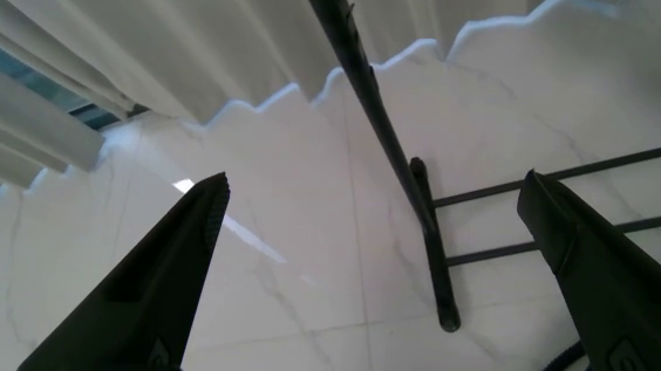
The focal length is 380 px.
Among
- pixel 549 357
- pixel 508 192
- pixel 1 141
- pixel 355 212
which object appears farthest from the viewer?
pixel 1 141

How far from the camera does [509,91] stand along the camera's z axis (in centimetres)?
95.2

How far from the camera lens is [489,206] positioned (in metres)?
0.834

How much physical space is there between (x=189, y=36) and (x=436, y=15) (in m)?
0.674

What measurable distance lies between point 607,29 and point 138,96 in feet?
4.514

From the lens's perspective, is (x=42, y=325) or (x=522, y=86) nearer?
(x=522, y=86)

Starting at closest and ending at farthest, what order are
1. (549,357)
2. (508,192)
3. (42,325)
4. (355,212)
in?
(549,357), (508,192), (355,212), (42,325)

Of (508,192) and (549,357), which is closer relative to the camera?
(549,357)

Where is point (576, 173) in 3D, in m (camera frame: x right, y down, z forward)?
(0.527, -0.025, 0.794)

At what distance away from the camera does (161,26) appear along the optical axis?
1.058 metres

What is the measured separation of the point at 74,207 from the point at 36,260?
0.675ft

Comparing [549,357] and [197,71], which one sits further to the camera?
[197,71]

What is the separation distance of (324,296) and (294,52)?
674 mm

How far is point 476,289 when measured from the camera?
0.763 m

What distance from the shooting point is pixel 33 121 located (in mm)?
1290

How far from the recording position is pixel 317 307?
2.876ft

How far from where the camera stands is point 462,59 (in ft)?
3.457

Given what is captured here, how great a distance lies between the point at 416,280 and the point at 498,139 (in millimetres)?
392

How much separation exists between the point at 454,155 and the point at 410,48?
0.389 m

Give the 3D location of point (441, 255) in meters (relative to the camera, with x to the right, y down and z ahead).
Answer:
(0.236, 0.150, 0.797)

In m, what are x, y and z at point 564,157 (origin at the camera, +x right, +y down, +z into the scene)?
(0.518, -0.062, 0.822)

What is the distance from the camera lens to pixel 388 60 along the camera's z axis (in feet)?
3.747

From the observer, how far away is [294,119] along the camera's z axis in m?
1.181
